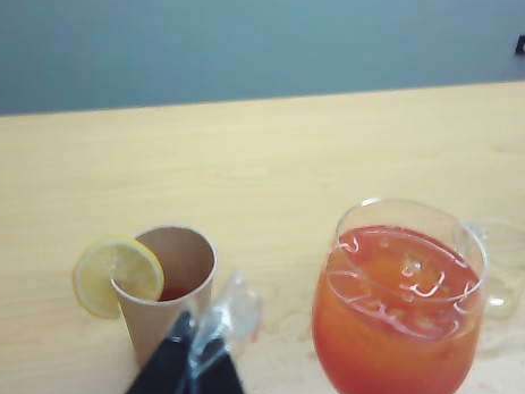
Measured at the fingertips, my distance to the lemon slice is 0.274 m.
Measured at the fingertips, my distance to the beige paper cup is 0.308 m.
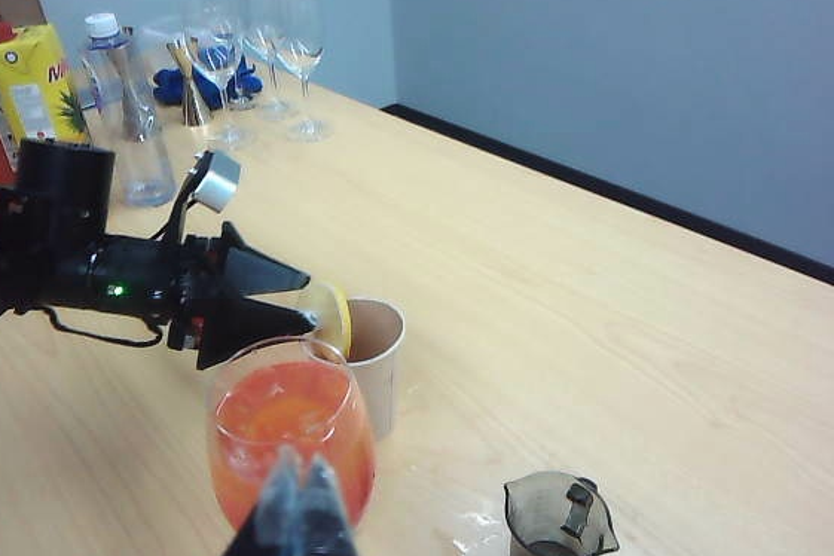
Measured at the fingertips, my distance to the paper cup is 0.422 m.
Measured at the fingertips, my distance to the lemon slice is 0.411 m.
